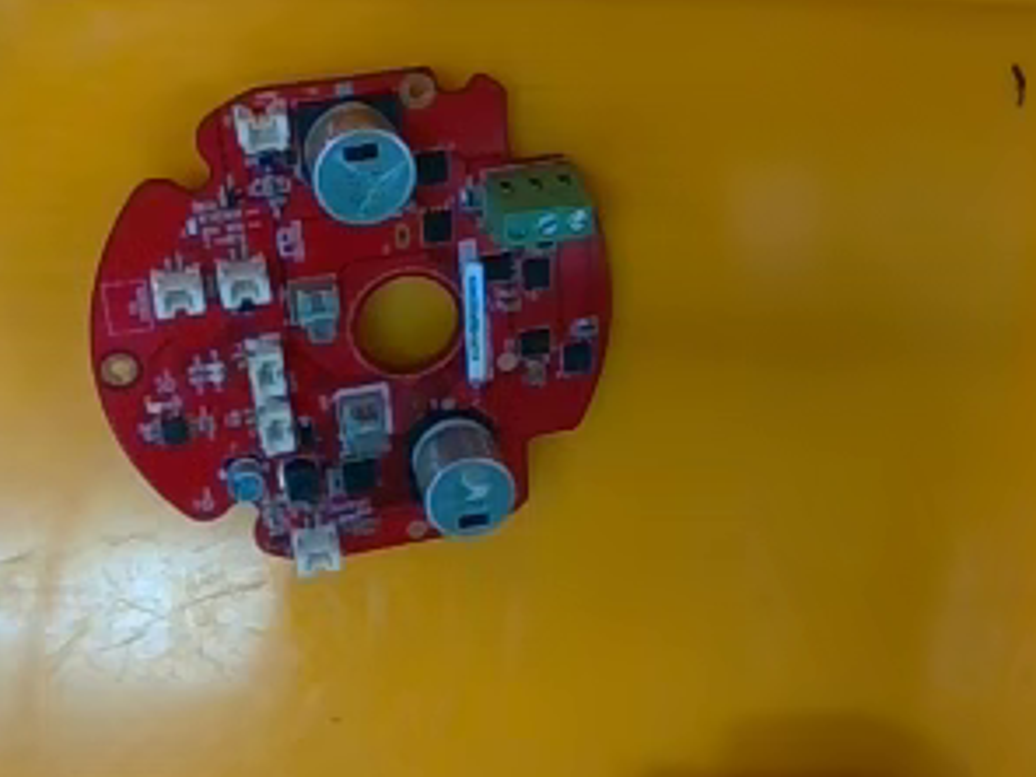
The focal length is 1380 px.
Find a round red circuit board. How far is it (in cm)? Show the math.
Pixel: (229, 341)
Edges: (96, 379), (604, 249)
Size in the image = √((604 - 96)² + (379 - 249)²) = 524 px
True size ≈ 9.1 cm
Depth = focal length × true size / size in the image = 1380 × 9.1 / 524 = 24.0 cm
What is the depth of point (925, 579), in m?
0.278
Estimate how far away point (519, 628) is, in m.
0.278
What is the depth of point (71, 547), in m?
0.267
